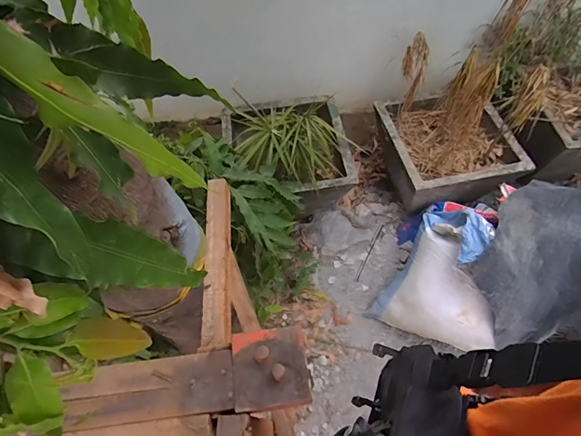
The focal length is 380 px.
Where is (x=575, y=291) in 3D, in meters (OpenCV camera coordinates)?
(0.908, 0.233, 1.183)

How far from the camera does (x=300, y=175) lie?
1.266 m

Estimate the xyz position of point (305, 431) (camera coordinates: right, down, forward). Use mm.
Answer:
(52, 714, 1267)

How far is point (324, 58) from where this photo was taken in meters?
1.700

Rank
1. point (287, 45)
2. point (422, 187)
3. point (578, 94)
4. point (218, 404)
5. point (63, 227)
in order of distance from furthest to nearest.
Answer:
point (287, 45)
point (578, 94)
point (422, 187)
point (218, 404)
point (63, 227)

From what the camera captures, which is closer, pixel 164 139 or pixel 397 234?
pixel 164 139

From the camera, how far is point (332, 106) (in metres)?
1.451

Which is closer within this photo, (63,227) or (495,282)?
(63,227)

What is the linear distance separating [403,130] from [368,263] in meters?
0.546

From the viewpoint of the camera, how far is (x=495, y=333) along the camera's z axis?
1164mm

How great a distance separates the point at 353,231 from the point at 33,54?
1.446 meters

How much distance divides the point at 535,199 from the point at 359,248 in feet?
2.079

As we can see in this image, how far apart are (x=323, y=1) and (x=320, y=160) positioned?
71.2 centimetres

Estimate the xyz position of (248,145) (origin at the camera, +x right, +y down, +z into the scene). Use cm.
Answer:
(-12.8, -22.3, 117.2)

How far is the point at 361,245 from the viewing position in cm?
152.2

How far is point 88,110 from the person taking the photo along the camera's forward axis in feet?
0.471

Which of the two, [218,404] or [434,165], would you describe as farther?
[434,165]

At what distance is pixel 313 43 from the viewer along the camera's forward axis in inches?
65.88

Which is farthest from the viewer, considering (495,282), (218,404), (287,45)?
(287,45)

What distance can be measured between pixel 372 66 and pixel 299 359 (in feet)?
4.707

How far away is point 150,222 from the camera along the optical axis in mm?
478

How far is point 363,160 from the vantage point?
1711 millimetres

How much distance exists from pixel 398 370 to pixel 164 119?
1.645 m
